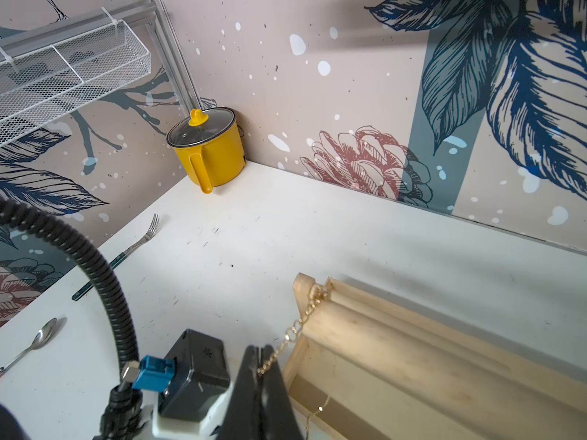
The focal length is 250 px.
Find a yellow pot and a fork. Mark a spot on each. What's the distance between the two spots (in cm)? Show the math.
Yellow pot: at (203, 139), depth ≈ 53.0 cm
Fork: at (152, 231), depth ≈ 55.7 cm
Gap in the image plane ≈ 22.1 cm
Depth gap = 55.7 - 53.0 = 2.7 cm
Distance = √(gap in the image plane² + depth gap²) = √(22.1² + 2.7²) = 22.3 cm
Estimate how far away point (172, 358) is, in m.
0.140
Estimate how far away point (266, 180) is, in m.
0.589
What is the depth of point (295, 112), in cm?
51.8
